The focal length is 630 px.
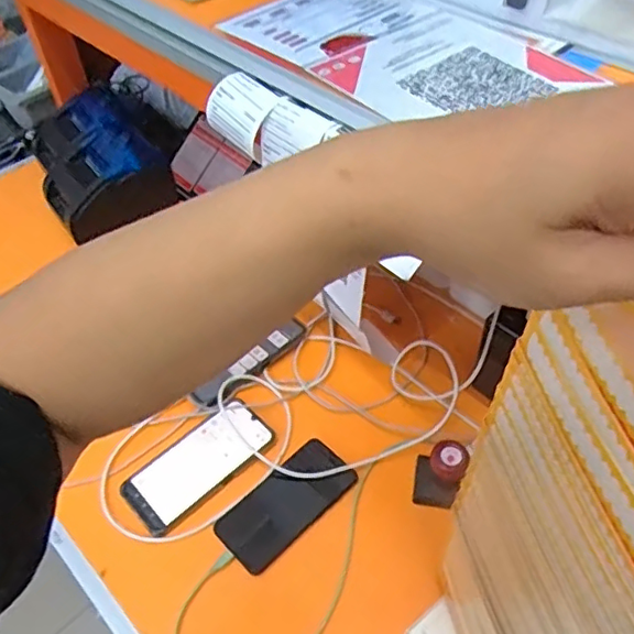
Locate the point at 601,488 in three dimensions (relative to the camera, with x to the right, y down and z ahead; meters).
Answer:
(0.127, 0.076, 0.281)

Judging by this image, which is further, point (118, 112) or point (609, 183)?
point (118, 112)

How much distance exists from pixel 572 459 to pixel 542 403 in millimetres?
32

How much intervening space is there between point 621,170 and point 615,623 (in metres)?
0.227

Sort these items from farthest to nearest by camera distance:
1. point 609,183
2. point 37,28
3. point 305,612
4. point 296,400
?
point 37,28
point 296,400
point 305,612
point 609,183

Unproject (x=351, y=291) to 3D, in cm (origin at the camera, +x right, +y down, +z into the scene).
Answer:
(3.7, -2.8, 67.2)

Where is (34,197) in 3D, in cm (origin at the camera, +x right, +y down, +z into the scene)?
(-55.6, -23.5, 124.3)

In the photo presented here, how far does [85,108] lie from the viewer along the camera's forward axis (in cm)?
111.6

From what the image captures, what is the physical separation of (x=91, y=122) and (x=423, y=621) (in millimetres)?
945

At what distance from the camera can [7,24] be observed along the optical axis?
1.344 metres

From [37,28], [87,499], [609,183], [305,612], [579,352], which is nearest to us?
[609,183]

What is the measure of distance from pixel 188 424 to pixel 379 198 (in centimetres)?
58.5

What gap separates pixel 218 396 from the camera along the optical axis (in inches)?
30.03

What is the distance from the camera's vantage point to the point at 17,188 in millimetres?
1206

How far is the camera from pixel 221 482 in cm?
70.6

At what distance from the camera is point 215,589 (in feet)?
2.094

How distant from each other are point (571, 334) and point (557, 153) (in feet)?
0.429

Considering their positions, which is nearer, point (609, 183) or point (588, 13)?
point (609, 183)

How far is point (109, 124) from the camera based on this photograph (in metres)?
1.084

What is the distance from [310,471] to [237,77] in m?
0.433

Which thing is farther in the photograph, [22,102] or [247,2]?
[22,102]

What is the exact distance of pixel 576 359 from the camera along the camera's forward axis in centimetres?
28.6

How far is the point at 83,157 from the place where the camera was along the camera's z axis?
1.011 meters
